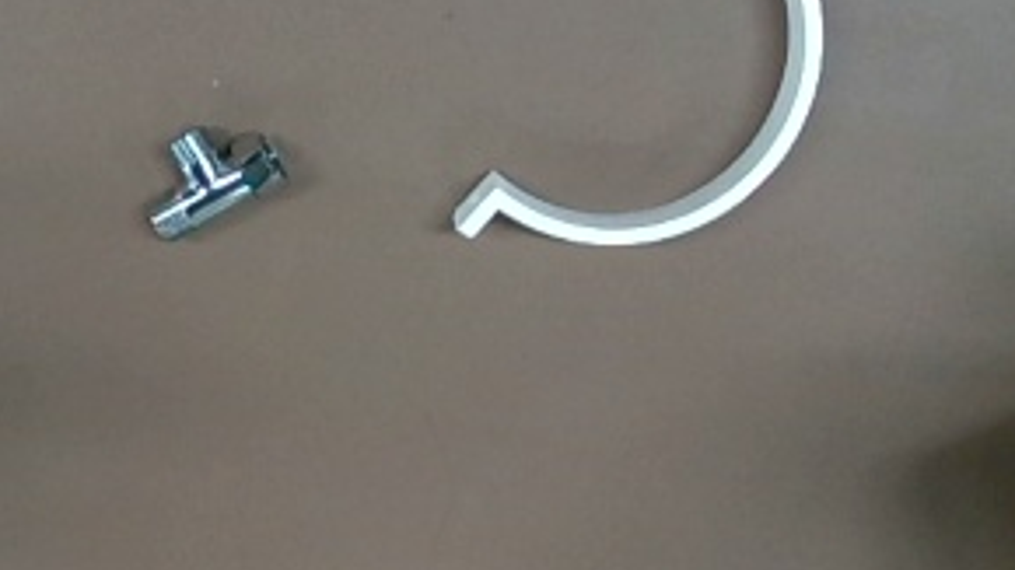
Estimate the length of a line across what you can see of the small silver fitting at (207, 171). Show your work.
Actual size ≈ 3.6 cm
Endpoints: (187, 131), (226, 209)
Size in the image = √((226 - 187)² + (209 - 131)²) = 87 px
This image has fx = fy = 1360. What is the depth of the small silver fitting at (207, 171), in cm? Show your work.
Distance = focal length × actual size / size in the image = 1360 × 3.6 / 87 = 56.3 cm
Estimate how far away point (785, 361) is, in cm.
58.1
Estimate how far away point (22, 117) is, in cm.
56.9
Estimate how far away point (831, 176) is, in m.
0.564
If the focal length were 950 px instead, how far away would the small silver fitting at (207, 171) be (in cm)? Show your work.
Distance = focal length × actual size / size in the image = 950 × 3.6 / 87 = 39.3 cm
